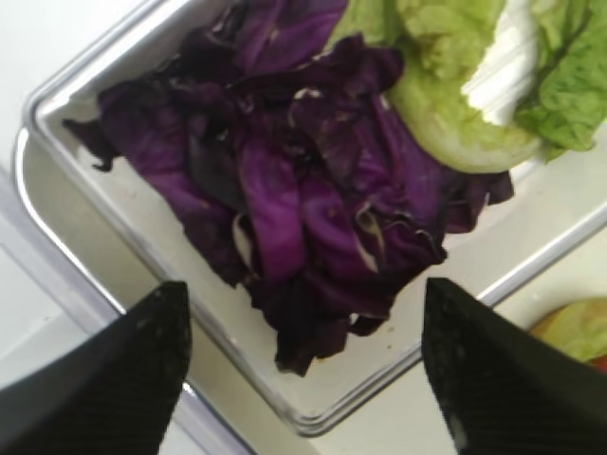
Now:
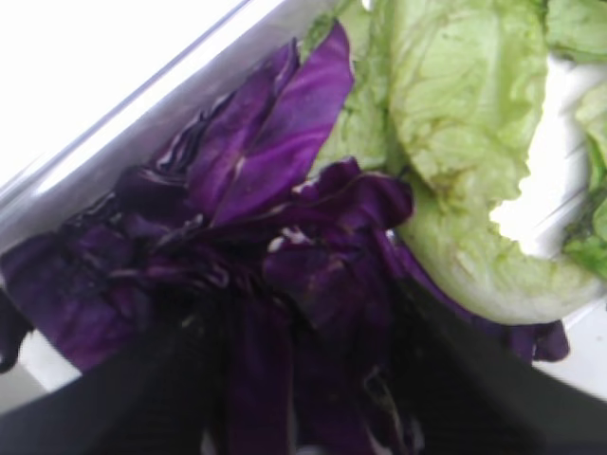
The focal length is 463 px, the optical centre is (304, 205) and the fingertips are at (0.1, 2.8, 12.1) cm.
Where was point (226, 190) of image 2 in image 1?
[263, 54]
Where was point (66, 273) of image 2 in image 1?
[142, 115]
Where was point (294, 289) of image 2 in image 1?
[311, 128]
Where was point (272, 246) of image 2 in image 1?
[297, 96]
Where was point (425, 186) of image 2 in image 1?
[413, 42]
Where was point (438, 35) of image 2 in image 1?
out of view
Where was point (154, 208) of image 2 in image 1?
[207, 69]
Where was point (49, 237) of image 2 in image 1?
[131, 85]
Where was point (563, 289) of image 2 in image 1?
[512, 146]
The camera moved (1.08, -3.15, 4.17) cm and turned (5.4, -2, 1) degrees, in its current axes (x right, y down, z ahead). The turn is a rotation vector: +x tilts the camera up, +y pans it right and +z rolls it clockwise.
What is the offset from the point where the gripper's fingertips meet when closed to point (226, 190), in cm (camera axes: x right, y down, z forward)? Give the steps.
In image 1: (263, 54)
Lens distortion: small
With the camera's turn undone = (263, 54) rotated by (-5.4, 2, -1) degrees = (278, 102)
Parallax in y = 102 − 190 = -88 px
Pixels from centre = 102 − 205 = -103 px
Depth = (focal length × move down − pixels from centre × move ahead) ÷ parallax = (463 × (-3.15) − (-103) × 4.17) ÷ (-88) = (-1458.45 − (-429.51)) ÷ (-88) = -1028.94 ÷ (-88) = 11.7 cm
Right of the camera = (x − centre x) × depth ÷ focal length = (226 − 304) × 11.7 ÷ 463 = -2.0 cm
Down from the camera = (y − centre y) × depth ÷ focal length = (190 − 205) × 11.7 ÷ 463 = -0.4 cm
From the fingertips = (right, down, depth) − fingertips = (-2.0, -0.4, 11.7) − (0.1, 2.8, 12.1) = (-2.1, -3.2, -0.4) cm
If I closed now, would that point be between the fingertips? no
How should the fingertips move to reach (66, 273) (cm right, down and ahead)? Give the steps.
In image 1: (142, 115)
Lens distortion: small
With the camera's turn undone = (142, 115) rotated by (-5.4, 2, -1) degrees = (161, 163)
Parallax in y = 163 − 273 = -110 px
Pixels from centre = 163 − 205 = -42 px
Depth = (focal length × move down − pixels from centre × move ahead) ÷ parallax = (463 × (-3.15) − (-42) × 4.17) ÷ (-110) = (-1458.45 − (-175.14)) ÷ (-110) = -1283.31 ÷ (-110) = 11.7 cm
Right of the camera = (x − centre x) × depth ÷ focal length = (66 − 304) × 11.7 ÷ 463 = -6.0 cm
Down from the camera = (y − centre y) × depth ÷ focal length = (273 − 205) × 11.7 ÷ 463 = 1.7 cm
From the fingertips = (right, down, depth) − fingertips = (-6.0, 1.7, 11.7) − (0.1, 2.8, 12.1) = (-6.1, -1.1, -0.4) cm
If I closed now, would that point be between the fingertips? no
